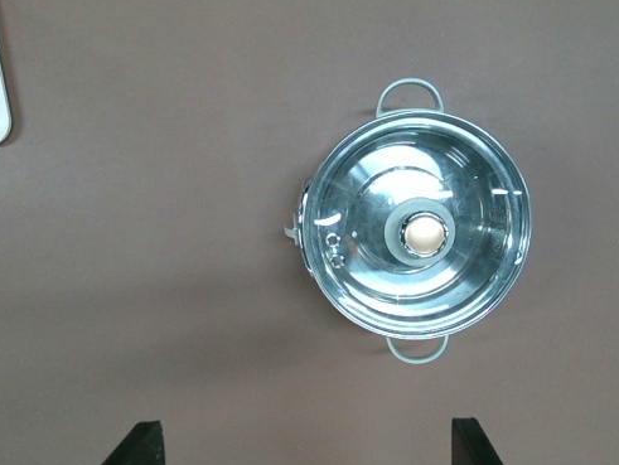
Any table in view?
yes
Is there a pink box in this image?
no
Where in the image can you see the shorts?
no shorts in view
